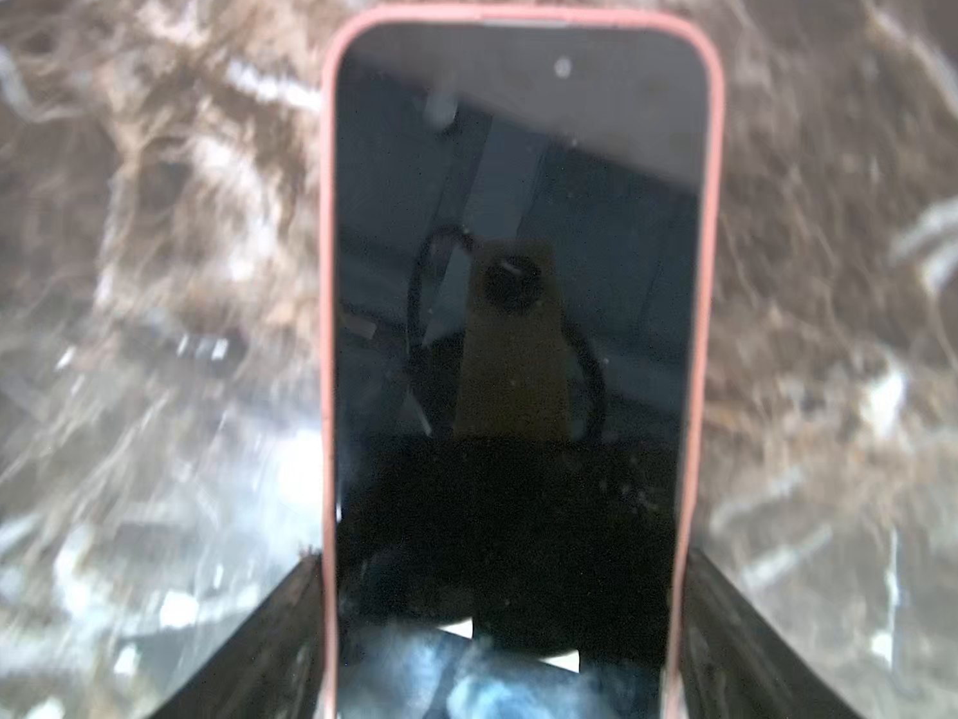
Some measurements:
**Question:** Could you tell me how far to the left or right the pink phone case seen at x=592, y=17 is from the fingers? Tell me briefly.
**Answer:** From here, 1.7 cm right.

**Question:** Which way in the onboard image, up or down, gets the tool pointing at the pink phone case? Tell me briefly.
**Answer:** Up in the wrist-cam view.

